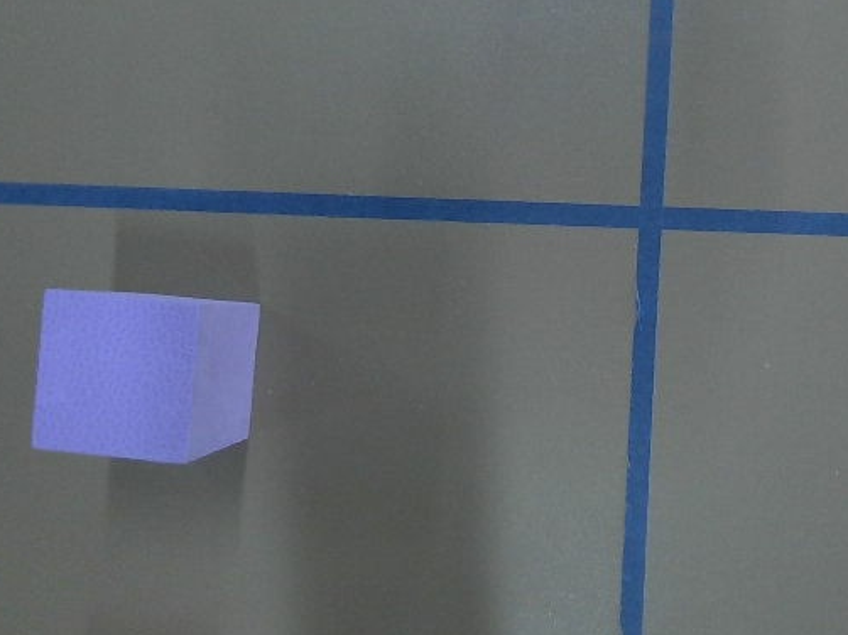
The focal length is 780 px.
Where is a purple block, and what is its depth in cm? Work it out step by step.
Pixel: (137, 377)
Edge pixels: (137, 460), (152, 295)
Size in the image = √((152 − 137)² + (460 − 295)²) = 166 px
Real size ≈ 6.2 cm
Distance from the camera = focal length × real size ÷ size in the image = 780 × 6.2 ÷ 166 = 29.1 cm
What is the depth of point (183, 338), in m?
0.29
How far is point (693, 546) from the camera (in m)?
0.34
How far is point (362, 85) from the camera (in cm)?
34.7
